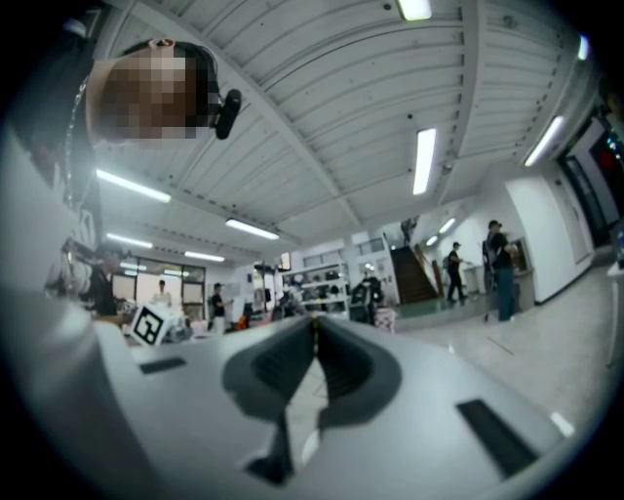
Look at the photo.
What's the distance from my viewpoint to the surface at x=431, y=324? Roughly is fine. 2.6 m.
How far off is the surface at x=260, y=223 from whoever took this picture? Roughly is fine. 3.3 m.
Can you see whether the surface at x=417, y=197 or the surface at x=222, y=238 is farther from the camera? The surface at x=222, y=238.
Depth reading at the surface at x=417, y=168? Roughly is fine. 1.5 m.
How far into the scene is the surface at x=314, y=165, counting from the camera? Roughly is fine. 1.7 m.
please estimate depth for the surface at x=396, y=190
Roughly is fine. 2.7 m.
How far is the surface at x=431, y=324 from the surface at x=396, y=190? Roughly is fine. 3.0 m.
